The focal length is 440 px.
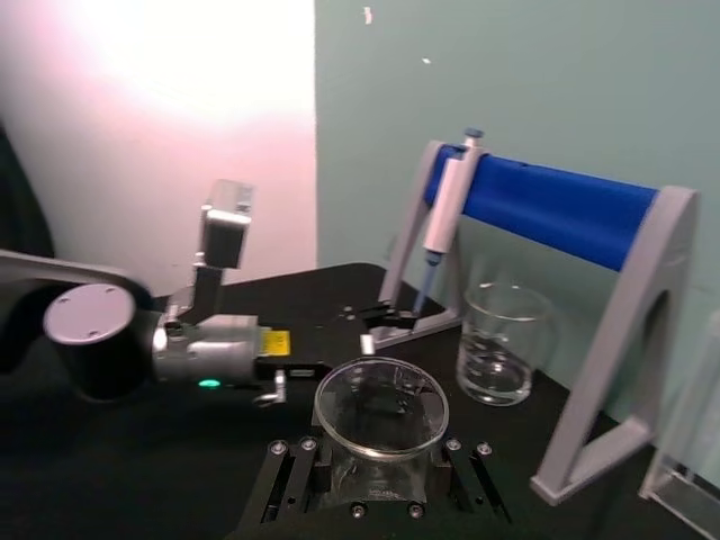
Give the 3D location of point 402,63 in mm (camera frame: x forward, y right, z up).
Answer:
(722, 74, 339)

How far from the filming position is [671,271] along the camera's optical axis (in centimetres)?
34.2

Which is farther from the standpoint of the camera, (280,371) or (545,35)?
(545,35)

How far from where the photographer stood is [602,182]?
0.371 meters

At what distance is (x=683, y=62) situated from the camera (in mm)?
380

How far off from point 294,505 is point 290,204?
100.1cm

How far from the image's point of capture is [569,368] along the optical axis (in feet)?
1.753

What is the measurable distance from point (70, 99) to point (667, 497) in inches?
40.95

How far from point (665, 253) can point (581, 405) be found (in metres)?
0.138

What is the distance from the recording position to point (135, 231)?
0.946m

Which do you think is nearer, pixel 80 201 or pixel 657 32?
pixel 657 32

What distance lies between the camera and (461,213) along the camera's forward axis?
496mm

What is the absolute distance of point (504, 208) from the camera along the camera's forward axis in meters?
0.448

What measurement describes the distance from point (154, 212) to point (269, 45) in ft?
1.410

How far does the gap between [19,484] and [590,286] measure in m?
0.593

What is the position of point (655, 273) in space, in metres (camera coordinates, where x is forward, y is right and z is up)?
(0.330, 0.224, -0.003)

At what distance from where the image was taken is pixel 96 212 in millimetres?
897

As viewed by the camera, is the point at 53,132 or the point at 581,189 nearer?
the point at 581,189

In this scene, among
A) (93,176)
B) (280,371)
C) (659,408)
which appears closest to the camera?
(280,371)

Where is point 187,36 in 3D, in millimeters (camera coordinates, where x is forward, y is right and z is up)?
(852, -329, 454)

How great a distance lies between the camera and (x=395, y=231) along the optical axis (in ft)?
2.708

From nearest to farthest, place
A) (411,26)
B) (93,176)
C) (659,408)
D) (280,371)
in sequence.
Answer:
(280,371) < (659,408) < (411,26) < (93,176)

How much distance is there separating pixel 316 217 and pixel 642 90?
812 mm
